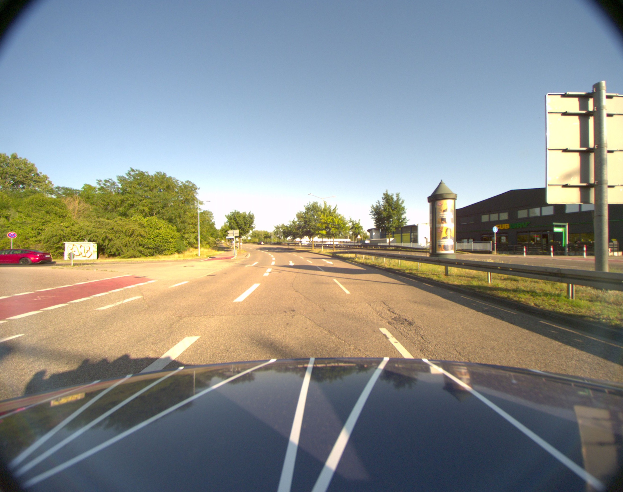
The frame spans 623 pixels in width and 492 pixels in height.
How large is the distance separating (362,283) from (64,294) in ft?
36.9

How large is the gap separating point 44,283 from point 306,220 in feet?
111

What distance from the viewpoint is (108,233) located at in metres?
25.8

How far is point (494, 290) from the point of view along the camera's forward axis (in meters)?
6.21

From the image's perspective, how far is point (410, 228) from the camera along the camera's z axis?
52.5m

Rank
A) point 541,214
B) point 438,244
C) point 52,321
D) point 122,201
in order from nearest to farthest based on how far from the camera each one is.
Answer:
point 52,321, point 438,244, point 541,214, point 122,201

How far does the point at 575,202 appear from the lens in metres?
5.99

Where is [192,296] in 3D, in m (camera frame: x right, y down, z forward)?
(-4.19, 1.67, 7.64)

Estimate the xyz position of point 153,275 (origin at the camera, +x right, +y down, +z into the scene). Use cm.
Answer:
(-954, 163, 1312)

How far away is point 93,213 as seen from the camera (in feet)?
132

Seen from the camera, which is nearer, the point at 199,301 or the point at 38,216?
the point at 199,301

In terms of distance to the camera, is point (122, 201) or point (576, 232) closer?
point (576, 232)

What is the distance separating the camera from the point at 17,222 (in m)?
25.9

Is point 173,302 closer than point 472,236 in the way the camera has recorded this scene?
Yes

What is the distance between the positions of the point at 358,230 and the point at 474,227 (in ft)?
66.6

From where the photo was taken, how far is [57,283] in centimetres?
1026

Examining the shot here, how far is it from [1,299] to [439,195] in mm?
20326

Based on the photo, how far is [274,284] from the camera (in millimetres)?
9828

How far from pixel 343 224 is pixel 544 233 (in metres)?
24.3

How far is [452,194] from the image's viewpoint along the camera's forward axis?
13.9m

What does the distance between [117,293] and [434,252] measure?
651 inches

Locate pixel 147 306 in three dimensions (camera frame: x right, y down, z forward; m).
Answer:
(-4.83, 1.71, 6.40)

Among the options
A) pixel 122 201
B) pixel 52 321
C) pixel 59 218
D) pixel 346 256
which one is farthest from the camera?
pixel 122 201
